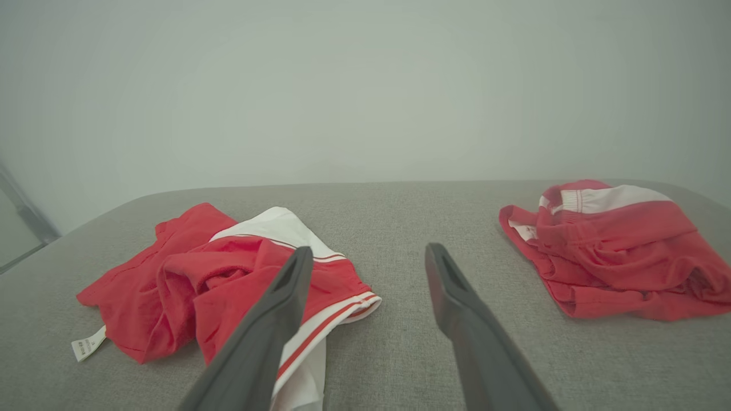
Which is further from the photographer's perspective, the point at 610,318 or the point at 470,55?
the point at 470,55

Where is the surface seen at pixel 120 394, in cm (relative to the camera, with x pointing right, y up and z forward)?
(-19.8, -13.3, 21.9)

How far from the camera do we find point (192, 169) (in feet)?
2.635

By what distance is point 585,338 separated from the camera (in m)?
0.211

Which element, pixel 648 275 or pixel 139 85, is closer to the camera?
pixel 648 275

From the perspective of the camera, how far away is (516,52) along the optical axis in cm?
50.6

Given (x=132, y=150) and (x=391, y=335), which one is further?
(x=132, y=150)

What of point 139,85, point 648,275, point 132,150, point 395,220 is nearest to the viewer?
point 648,275

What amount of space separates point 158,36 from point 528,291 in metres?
0.880

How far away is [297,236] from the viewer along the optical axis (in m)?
0.323

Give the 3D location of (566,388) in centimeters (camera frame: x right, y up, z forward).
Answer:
(13.6, -10.8, 18.6)

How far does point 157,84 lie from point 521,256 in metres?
0.879

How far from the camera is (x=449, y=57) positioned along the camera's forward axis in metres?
0.535

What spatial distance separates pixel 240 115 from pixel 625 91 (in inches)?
31.70

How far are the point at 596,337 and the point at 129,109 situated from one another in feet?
3.455

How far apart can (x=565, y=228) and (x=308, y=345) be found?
21.9cm

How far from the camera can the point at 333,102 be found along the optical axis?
62.5 cm

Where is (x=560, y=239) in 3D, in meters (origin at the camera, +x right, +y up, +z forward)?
(0.168, -0.008, 0.240)

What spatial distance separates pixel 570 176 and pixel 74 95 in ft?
4.210

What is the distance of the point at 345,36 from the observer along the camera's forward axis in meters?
0.554

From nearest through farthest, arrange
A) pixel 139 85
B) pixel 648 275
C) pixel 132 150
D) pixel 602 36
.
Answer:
1. pixel 648 275
2. pixel 602 36
3. pixel 139 85
4. pixel 132 150

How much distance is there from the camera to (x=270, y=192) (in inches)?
20.08

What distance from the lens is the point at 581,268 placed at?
243 mm
